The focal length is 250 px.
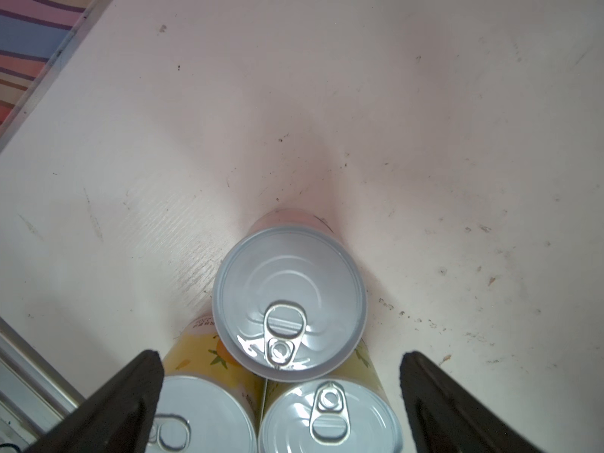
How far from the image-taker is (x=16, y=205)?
169 millimetres

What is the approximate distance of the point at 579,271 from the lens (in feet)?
0.631

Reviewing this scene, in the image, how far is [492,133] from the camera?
175 mm

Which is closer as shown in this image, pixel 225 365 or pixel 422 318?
pixel 225 365

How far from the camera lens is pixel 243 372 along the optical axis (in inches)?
5.79

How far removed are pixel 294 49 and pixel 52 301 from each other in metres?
0.249

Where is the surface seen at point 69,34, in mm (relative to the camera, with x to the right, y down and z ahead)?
(-161, -125, 159)

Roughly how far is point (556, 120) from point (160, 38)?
10.26 inches

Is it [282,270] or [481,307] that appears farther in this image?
[481,307]

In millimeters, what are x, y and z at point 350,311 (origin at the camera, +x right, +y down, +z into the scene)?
(23, 38, 126)

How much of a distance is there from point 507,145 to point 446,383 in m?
0.161

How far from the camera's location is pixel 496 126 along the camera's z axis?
175mm

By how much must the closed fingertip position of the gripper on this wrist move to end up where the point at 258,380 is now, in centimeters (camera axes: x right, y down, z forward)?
(-1.9, 4.0, 6.1)

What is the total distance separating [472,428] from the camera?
67 mm

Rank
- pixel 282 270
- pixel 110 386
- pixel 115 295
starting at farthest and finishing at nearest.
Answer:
1. pixel 115 295
2. pixel 282 270
3. pixel 110 386

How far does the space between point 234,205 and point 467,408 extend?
5.90 inches

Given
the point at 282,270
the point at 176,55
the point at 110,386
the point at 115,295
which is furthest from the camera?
the point at 115,295

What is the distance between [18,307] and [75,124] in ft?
0.470

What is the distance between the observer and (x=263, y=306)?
0.408 feet

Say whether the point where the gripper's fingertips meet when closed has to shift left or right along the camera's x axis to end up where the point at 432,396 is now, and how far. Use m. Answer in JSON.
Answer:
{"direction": "right", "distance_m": 0.048}

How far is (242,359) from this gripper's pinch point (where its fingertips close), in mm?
40

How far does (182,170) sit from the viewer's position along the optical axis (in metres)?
0.170

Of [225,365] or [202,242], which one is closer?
[225,365]

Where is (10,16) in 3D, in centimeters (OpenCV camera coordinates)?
(-19.1, -12.9, 14.7)

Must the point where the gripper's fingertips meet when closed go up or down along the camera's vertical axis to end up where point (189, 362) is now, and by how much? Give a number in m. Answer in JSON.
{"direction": "down", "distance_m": 0.022}

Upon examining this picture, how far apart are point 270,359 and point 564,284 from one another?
0.209 metres

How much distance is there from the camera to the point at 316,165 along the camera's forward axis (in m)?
0.173
